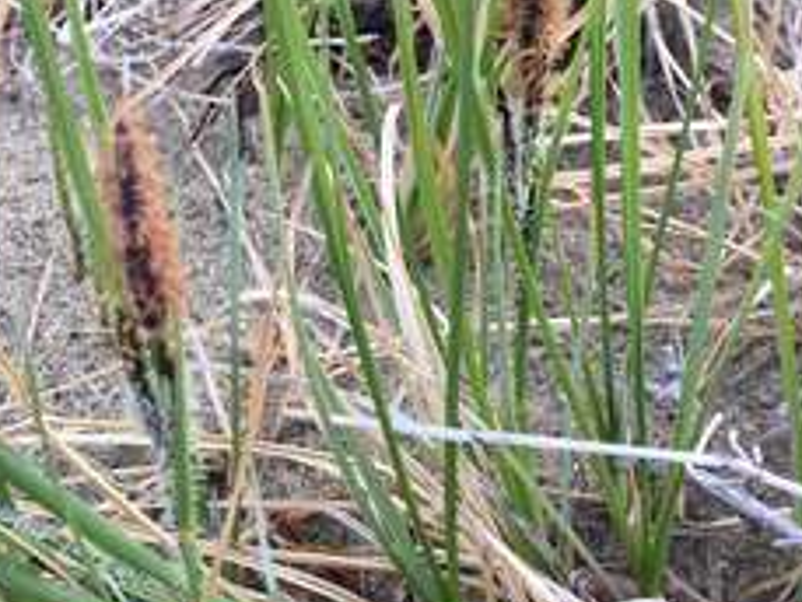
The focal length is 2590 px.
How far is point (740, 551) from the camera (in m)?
0.389
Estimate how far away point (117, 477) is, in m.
0.421
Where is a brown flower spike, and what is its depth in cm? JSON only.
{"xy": [141, 243], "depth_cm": 27.6}
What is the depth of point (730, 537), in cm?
39.0
